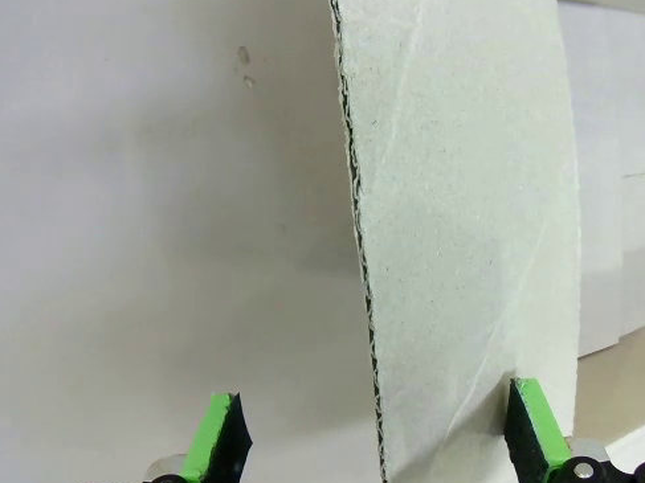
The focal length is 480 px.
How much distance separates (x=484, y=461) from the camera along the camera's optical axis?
133 millimetres

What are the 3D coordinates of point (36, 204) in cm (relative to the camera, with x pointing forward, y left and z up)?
(22.3, 15.1, 2.0)

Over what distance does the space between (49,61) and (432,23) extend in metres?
0.202

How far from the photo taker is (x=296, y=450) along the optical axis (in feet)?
0.905

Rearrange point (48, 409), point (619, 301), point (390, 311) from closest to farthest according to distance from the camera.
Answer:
point (390, 311), point (48, 409), point (619, 301)

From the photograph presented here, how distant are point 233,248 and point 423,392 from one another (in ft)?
0.492

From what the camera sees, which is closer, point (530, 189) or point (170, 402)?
point (530, 189)

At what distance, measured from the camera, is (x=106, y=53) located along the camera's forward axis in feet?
0.717

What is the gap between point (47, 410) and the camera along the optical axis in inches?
9.44

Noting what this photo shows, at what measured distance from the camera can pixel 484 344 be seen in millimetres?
127

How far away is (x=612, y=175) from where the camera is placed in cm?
28.8

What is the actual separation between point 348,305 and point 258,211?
73 millimetres

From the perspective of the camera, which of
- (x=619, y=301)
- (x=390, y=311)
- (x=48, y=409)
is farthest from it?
(x=619, y=301)

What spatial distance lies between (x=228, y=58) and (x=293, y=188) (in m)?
0.076

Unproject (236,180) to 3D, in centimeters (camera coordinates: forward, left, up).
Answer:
(24.4, 4.4, 3.1)

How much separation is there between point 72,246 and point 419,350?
0.634ft

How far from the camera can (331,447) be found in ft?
0.920

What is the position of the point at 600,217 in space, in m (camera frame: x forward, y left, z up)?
(0.290, -0.190, 0.017)

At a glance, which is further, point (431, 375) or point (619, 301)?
point (619, 301)

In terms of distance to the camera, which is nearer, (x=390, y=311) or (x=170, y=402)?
(x=390, y=311)

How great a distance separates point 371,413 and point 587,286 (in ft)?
0.561

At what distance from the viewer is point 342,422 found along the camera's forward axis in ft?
0.916

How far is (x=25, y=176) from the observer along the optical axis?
0.719 ft
